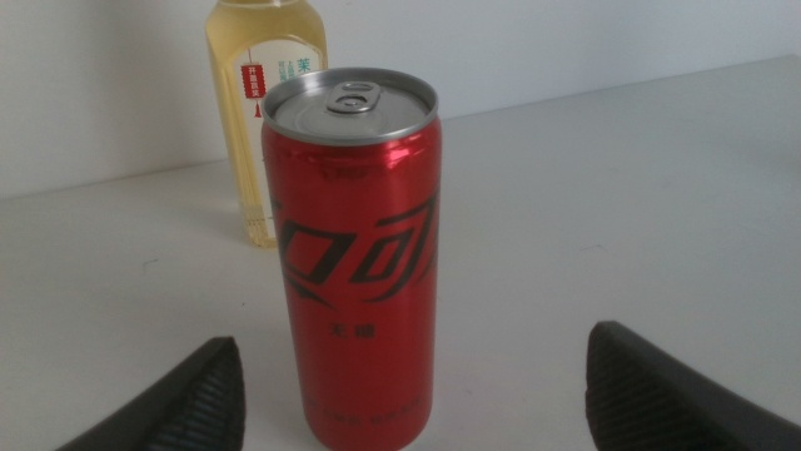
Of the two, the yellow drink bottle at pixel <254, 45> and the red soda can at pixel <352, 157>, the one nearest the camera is the red soda can.
